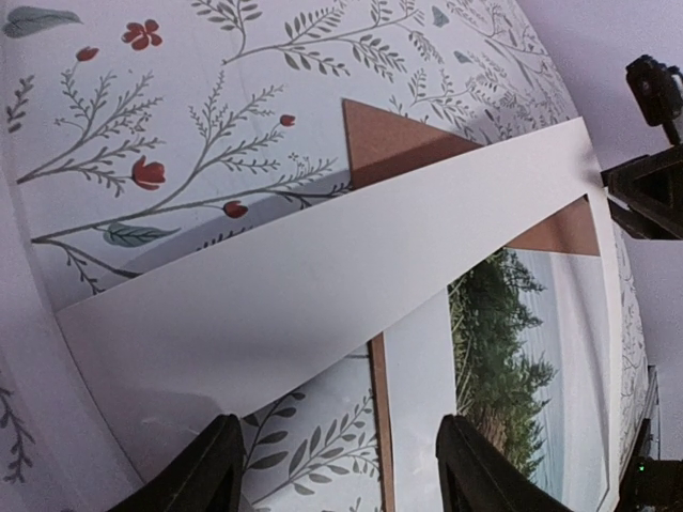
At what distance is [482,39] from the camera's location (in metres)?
0.265

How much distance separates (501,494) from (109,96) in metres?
0.154

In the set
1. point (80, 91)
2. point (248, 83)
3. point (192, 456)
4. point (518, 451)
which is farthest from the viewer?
point (518, 451)

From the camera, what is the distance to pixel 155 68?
109 mm

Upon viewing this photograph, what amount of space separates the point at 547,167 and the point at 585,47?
1.178ft

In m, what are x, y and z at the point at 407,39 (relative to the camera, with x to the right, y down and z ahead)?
(0.041, -0.134, 0.196)

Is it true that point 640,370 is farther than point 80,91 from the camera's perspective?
Yes

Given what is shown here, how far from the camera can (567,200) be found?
0.647 ft

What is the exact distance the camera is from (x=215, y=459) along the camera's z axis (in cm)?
7.4

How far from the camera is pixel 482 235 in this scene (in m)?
0.164

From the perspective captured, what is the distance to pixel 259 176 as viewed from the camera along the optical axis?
4.89 inches

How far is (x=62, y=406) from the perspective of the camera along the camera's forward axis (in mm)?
75

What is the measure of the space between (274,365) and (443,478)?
6.2 cm

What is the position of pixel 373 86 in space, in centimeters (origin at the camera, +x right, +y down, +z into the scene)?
(1.6, -8.5, 16.8)

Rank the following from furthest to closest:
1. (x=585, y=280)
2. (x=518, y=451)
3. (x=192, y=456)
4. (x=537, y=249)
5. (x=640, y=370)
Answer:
(x=640, y=370)
(x=585, y=280)
(x=537, y=249)
(x=518, y=451)
(x=192, y=456)

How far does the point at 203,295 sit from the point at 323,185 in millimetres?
62

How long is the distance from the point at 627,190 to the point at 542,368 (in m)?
0.126

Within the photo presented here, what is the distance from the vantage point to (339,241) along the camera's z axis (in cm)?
13.0

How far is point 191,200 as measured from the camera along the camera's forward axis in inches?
4.30

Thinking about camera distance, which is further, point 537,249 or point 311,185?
point 537,249

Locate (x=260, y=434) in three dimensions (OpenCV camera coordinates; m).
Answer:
(-0.026, 0.057, 0.105)

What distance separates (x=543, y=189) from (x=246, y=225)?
0.550ft

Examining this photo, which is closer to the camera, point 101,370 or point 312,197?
point 101,370
